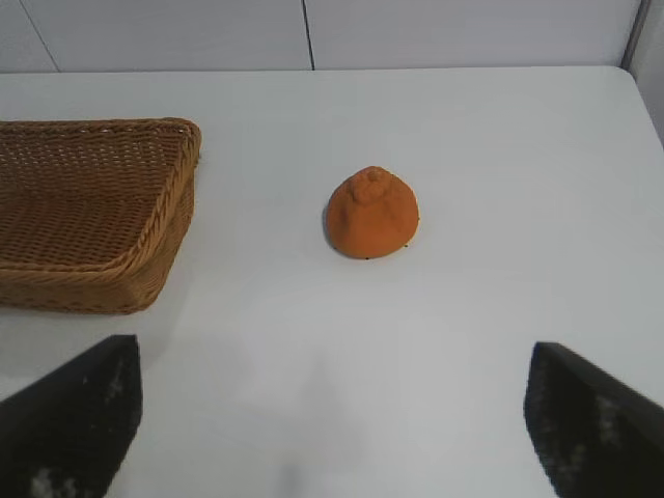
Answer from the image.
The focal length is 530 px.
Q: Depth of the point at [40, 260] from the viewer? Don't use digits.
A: forty-nine centimetres
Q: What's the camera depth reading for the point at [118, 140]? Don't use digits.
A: fifty-one centimetres
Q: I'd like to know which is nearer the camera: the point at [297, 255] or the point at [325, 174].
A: the point at [297, 255]
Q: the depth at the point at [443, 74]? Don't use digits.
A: sixty-eight centimetres
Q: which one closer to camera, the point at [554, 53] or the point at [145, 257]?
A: the point at [145, 257]
